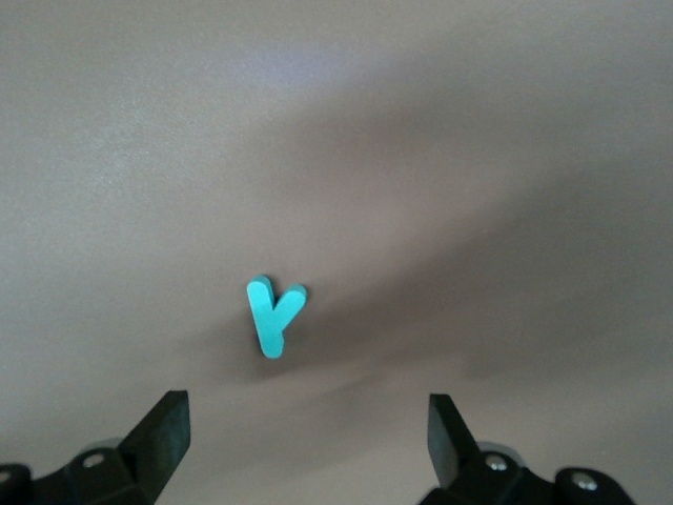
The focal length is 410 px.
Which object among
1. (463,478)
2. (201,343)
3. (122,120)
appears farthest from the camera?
(201,343)

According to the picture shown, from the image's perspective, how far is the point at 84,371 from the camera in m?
0.184

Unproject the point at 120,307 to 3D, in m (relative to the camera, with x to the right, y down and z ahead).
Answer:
(-0.095, 0.023, 0.175)

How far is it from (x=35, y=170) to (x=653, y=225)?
247mm

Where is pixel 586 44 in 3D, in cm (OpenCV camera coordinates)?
(8.8, -7.4, 14.3)

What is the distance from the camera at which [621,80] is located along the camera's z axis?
14.6 centimetres

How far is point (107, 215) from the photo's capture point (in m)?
0.163

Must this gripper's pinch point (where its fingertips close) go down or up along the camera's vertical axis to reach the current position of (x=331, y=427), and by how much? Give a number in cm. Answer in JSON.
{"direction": "down", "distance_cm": 2.2}

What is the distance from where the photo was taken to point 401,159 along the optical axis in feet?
0.510

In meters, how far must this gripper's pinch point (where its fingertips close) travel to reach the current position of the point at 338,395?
0.026

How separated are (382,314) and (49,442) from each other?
0.570 feet

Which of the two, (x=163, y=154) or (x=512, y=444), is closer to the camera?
(x=163, y=154)

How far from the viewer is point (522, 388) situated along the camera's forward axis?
0.185 m

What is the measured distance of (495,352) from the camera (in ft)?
0.589

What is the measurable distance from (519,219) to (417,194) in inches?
1.67

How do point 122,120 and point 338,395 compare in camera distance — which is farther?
point 338,395

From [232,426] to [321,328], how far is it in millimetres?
67

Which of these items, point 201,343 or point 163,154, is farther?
point 201,343

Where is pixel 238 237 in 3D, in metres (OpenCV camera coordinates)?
(-0.041, -0.007, 0.165)

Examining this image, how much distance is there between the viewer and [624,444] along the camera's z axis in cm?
19.3

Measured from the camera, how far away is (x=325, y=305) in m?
0.174

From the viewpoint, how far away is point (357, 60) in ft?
0.477

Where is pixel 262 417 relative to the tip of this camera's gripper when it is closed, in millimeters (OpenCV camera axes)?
(-25, 17, 27)

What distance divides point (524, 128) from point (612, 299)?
83 mm

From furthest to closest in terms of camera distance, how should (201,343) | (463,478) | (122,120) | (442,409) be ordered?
(201,343) → (122,120) → (442,409) → (463,478)

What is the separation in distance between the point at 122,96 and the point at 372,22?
9.5 cm

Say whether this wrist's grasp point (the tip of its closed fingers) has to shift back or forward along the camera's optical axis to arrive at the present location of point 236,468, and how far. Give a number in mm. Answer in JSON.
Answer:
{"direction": "forward", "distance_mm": 36}
